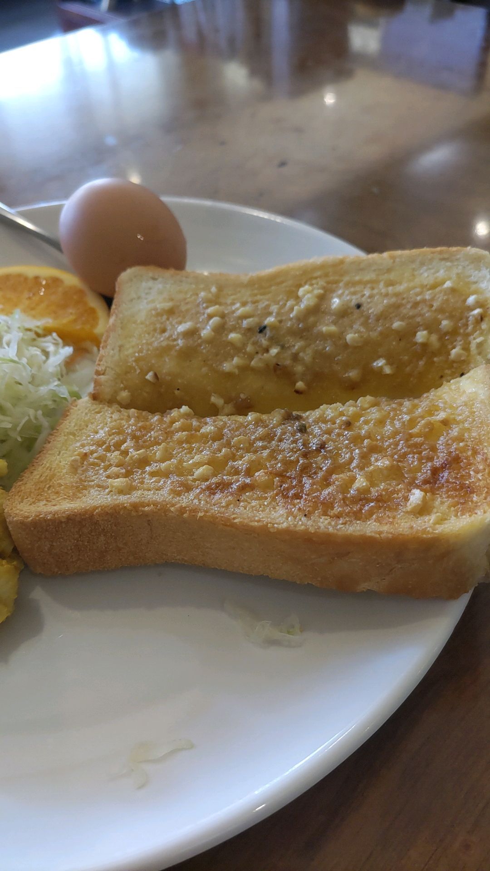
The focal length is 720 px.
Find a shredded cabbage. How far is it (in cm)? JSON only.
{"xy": [266, 627], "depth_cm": 19.4}
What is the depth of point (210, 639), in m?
0.20
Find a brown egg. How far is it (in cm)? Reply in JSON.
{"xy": [119, 232], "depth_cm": 27.0}
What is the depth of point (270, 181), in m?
0.36
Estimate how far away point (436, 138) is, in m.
0.39
